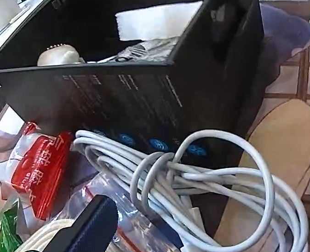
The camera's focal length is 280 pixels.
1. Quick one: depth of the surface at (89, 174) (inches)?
About 7.1 in.
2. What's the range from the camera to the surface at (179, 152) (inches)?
About 4.9 in.
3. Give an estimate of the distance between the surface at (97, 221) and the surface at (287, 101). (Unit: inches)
About 4.8 in.
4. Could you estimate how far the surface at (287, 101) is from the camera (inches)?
About 5.9 in.
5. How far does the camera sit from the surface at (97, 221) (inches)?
About 3.9 in.
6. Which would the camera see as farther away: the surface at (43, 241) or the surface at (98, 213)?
The surface at (43, 241).
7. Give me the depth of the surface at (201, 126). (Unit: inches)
About 4.7 in.
